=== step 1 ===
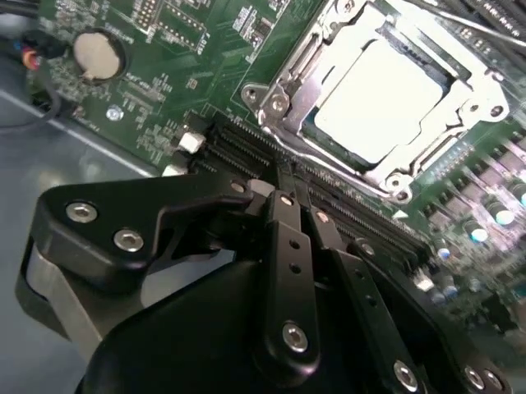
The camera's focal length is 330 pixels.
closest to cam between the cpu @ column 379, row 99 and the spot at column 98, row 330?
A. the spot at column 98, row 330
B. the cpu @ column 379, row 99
A. the spot at column 98, row 330
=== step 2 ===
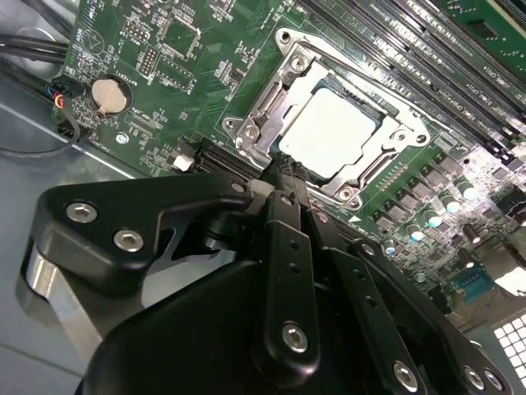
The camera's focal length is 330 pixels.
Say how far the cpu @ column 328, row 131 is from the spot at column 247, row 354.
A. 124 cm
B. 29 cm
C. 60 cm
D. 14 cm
D. 14 cm
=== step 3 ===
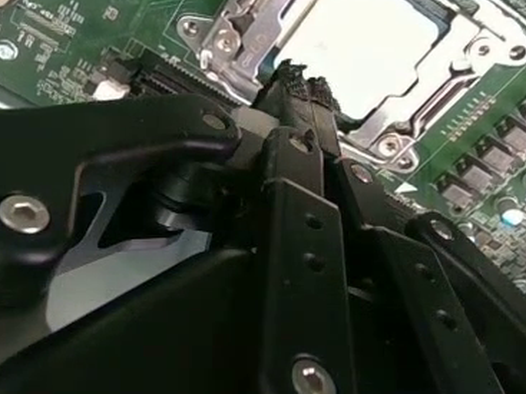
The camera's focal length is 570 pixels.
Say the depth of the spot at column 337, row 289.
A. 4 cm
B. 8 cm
B. 8 cm
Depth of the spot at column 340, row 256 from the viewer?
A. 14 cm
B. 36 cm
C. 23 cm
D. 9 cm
D. 9 cm
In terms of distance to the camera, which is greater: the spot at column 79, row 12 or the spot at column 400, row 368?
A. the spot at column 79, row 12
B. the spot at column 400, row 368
A. the spot at column 79, row 12
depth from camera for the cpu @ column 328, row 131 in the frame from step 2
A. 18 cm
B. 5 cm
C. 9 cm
A. 18 cm
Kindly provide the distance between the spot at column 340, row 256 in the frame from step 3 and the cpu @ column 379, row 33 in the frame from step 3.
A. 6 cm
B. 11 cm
B. 11 cm
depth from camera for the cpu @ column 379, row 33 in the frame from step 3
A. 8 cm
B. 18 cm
B. 18 cm
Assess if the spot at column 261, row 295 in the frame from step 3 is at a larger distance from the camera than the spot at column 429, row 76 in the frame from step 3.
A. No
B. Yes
A. No
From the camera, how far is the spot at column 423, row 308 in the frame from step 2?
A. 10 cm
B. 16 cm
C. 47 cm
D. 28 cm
A. 10 cm
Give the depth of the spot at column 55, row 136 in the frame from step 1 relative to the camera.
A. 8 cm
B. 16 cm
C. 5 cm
B. 16 cm
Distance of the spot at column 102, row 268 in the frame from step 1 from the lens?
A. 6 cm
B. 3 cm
A. 6 cm
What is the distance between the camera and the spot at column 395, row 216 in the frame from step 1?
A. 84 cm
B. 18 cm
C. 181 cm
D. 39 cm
B. 18 cm
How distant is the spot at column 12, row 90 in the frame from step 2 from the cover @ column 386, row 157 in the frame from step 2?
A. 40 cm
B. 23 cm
B. 23 cm
